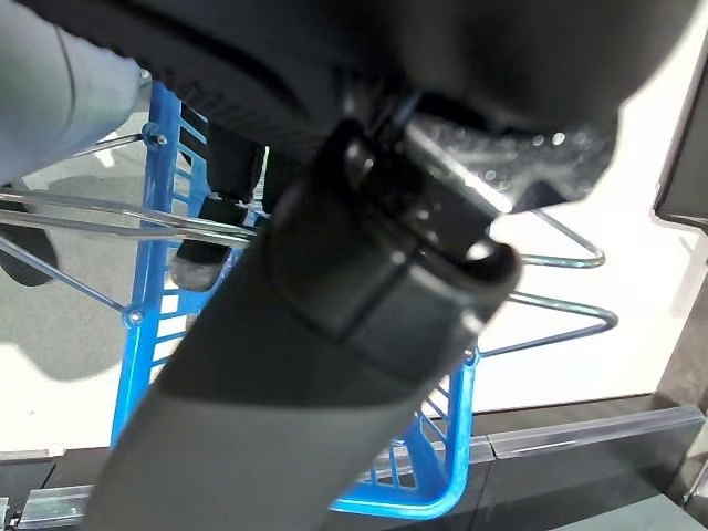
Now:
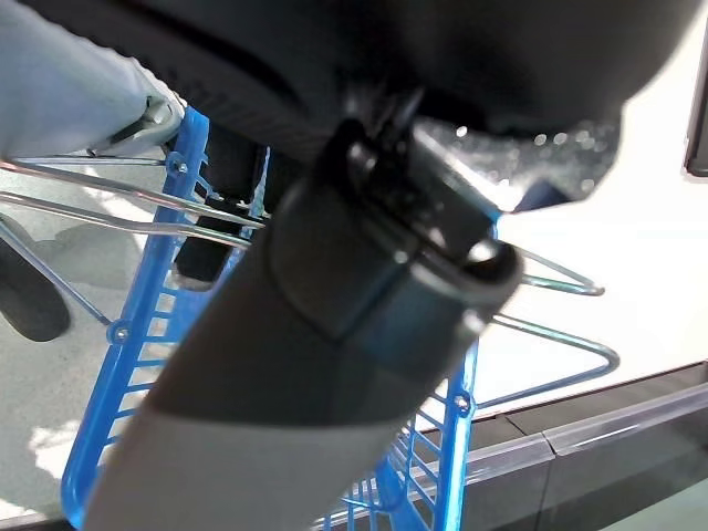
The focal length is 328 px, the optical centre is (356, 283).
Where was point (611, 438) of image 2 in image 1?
[548, 450]
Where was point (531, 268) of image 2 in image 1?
hidden
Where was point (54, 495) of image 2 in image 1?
hidden
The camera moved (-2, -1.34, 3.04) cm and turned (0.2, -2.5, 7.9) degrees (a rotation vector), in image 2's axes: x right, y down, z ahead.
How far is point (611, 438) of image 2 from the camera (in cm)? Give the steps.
Match in image 1: (548, 450)
Lens distortion: small
With the camera's turn undone = (548, 450) rotated by (-0.2, 2.5, -7.9) degrees = (590, 426)
Parallax in x = 590 − 611 = -21 px
Pixels from centre = 590 − 356 = 234 px
Depth = (focal length × move right − pixels from centre × move ahead) / parallax = (328 × (-2) − 234 × 3.04) / (-21) = (-656 − 711.36) / (-21) = -1367.36 / (-21) = 65.1 cm
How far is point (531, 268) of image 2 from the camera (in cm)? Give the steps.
Match in image 1: hidden, so can't triangulate
Depth by eye ≈ 64.4 cm
